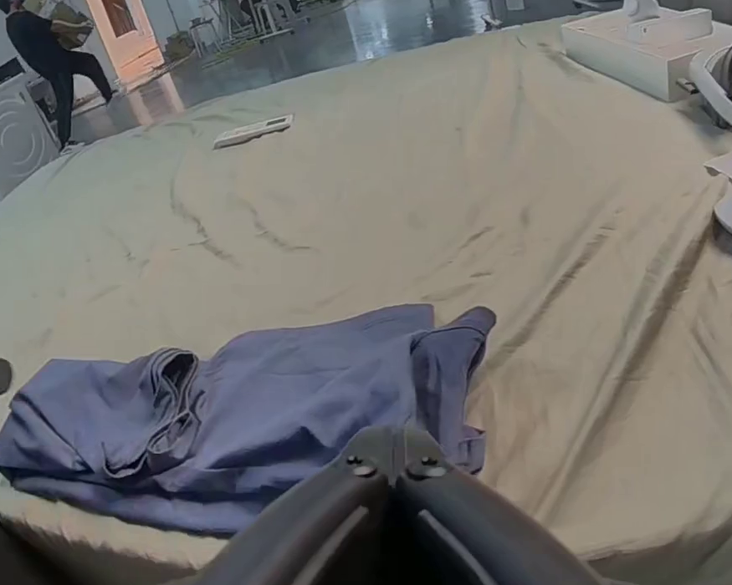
Ranking pixel (x=115, y=269) and pixel (x=607, y=3) by depth, the farther comes out as pixel (x=607, y=3).
Seen from the camera, pixel (x=147, y=139) lies at a depth of 1.105 m.
The depth of pixel (x=377, y=89) is 0.859 m.
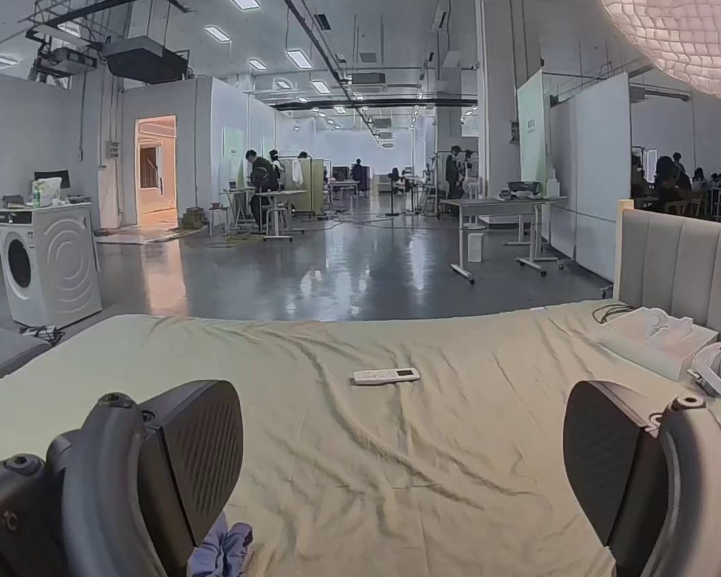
Ranking pixel (x=102, y=357) and pixel (x=332, y=477) by depth, the farther comes out as pixel (x=102, y=357).
Seen from the camera, pixel (x=306, y=146) lies at a depth of 6.857 m.
The depth of pixel (x=124, y=261) is 4.638 m.
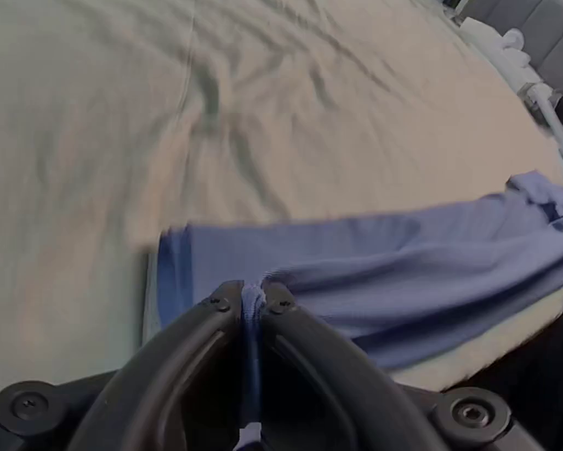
Ranking pixel (x=442, y=28) and pixel (x=72, y=116) by depth, the farther comes out as pixel (x=442, y=28).
Seen from the camera, pixel (x=486, y=210) lies at a depth of 0.301 m.
The depth of pixel (x=49, y=214) is 0.152 m.
